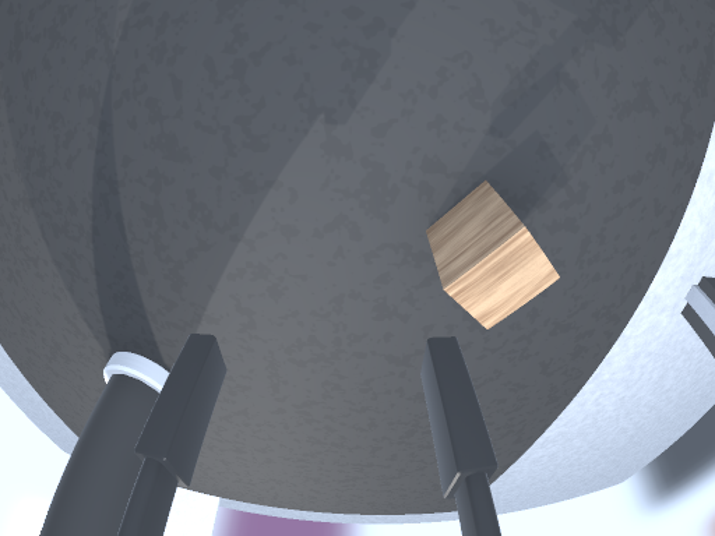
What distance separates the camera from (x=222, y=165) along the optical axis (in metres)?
0.163

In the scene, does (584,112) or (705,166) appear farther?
(705,166)

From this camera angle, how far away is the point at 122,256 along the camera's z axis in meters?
0.197

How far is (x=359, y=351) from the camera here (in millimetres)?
240

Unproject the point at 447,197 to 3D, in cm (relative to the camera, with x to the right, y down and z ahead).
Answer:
(4.8, -3.7, 17.1)

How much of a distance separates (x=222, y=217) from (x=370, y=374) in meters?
0.162

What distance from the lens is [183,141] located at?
6.07 inches

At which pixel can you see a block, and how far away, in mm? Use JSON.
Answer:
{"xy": [488, 257], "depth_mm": 130}

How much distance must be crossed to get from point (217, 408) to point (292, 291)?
18.7cm

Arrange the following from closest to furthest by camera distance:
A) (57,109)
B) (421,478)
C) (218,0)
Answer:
(218,0)
(57,109)
(421,478)

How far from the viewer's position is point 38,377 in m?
0.327

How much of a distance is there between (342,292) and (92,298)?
0.215 meters

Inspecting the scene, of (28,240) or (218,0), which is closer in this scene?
(218,0)

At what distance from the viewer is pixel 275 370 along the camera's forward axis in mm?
257

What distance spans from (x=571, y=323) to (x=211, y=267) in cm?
26.5

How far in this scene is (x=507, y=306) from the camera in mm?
145

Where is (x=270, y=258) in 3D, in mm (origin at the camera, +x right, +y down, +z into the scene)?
(-52, -5, 196)

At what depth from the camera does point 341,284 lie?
0.205 meters
